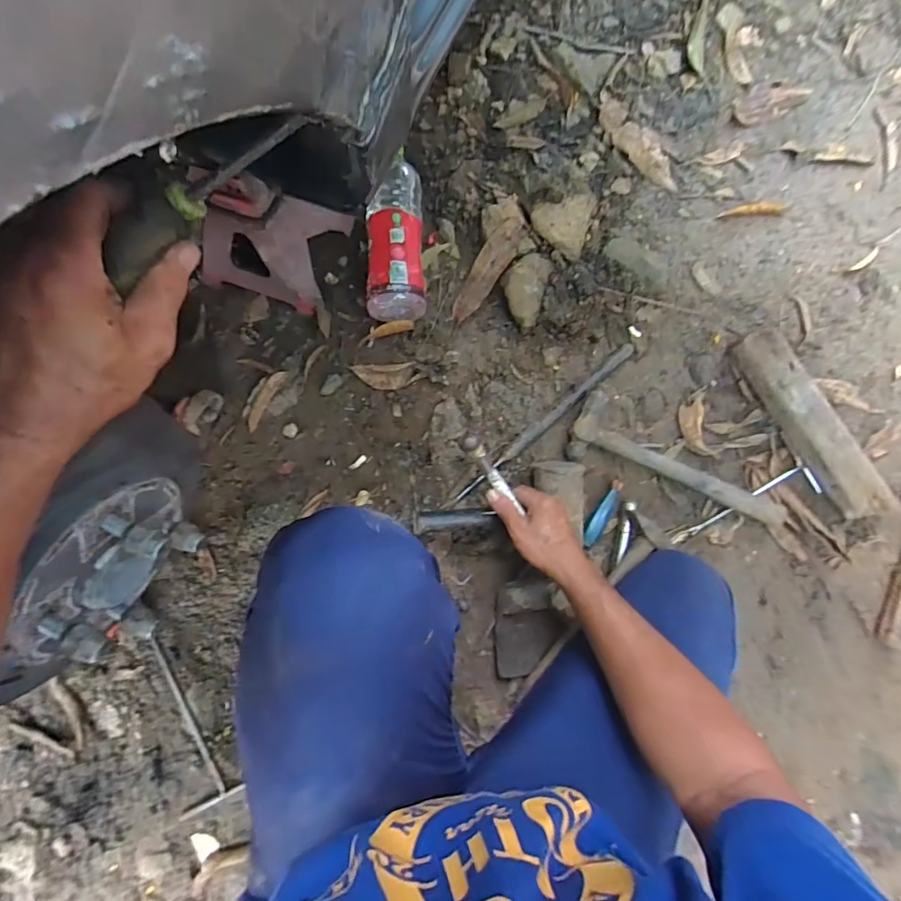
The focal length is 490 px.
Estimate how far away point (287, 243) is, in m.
0.571
